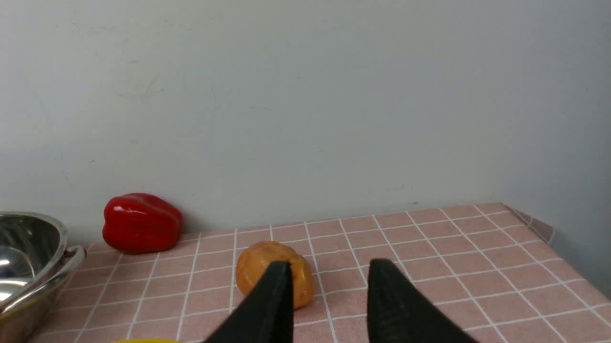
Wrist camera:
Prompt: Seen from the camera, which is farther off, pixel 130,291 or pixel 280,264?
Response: Pixel 130,291

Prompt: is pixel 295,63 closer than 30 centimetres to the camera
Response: No

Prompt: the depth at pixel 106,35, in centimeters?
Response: Approximately 49.3 centimetres

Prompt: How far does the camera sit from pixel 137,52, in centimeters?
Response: Approximately 50.4 centimetres

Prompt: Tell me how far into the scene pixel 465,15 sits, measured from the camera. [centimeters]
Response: Approximately 52.5 centimetres

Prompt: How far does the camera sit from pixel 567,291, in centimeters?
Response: Approximately 43.9 centimetres

